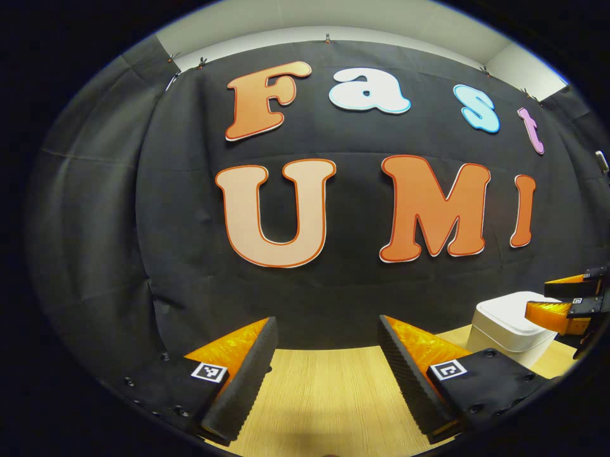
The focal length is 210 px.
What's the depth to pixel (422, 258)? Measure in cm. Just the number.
50.3
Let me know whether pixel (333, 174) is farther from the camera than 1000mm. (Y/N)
N
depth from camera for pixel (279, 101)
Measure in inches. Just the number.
20.0
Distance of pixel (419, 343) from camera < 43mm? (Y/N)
N
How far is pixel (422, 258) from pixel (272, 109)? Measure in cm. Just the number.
66.7
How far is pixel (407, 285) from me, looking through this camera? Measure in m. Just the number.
0.522
